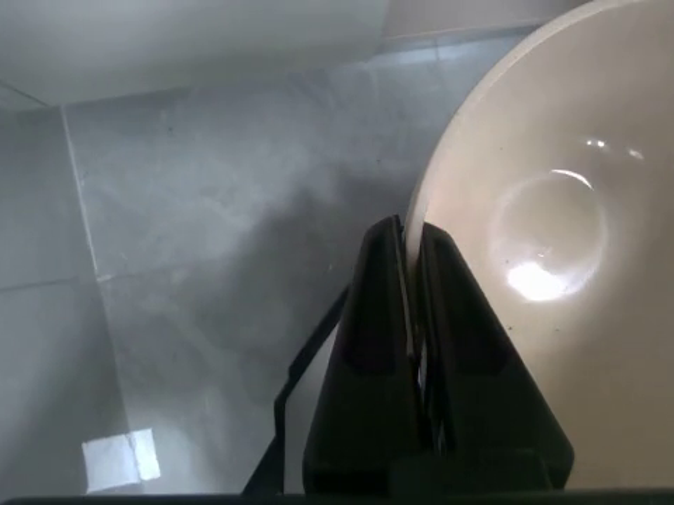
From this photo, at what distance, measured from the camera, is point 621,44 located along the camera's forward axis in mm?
113

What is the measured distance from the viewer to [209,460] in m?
0.721

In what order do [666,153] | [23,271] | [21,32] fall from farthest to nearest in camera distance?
[23,271] → [21,32] → [666,153]

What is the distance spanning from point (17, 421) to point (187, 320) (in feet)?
0.822

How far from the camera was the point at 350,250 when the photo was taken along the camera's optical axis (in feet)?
2.334

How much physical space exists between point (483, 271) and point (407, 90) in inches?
24.06

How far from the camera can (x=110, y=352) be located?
0.696m

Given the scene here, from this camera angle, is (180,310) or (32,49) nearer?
(32,49)

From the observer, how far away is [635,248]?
155 millimetres

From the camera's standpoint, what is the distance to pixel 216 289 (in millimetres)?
705

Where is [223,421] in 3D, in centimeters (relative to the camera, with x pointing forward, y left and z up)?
(71.8, 17.5, -26.3)

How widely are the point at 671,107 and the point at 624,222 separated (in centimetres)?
4.2

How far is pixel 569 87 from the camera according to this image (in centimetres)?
12.6

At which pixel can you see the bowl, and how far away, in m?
(628, 240), 0.155 m

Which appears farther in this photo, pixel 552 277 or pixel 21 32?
pixel 21 32

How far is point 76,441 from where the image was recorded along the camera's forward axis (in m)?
0.583

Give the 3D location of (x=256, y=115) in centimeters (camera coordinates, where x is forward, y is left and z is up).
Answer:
(69.4, 12.0, 20.5)

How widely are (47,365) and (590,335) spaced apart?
1.931 feet
